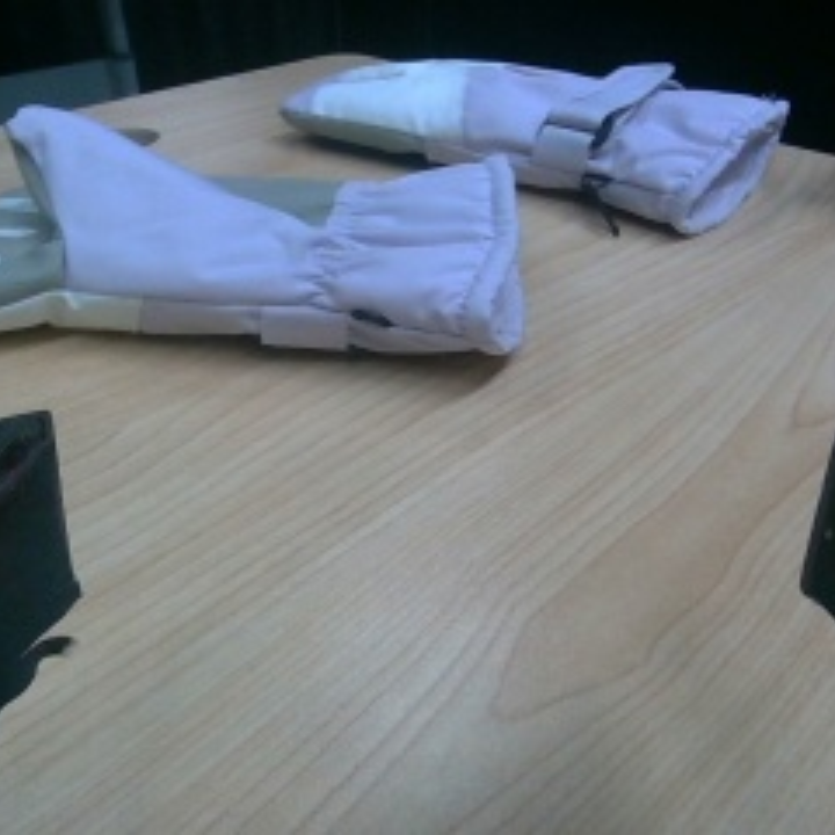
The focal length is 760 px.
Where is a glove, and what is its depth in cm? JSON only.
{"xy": [638, 140], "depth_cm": 31.2}
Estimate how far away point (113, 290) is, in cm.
23.4
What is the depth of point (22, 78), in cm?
153.5
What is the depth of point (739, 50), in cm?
46.7
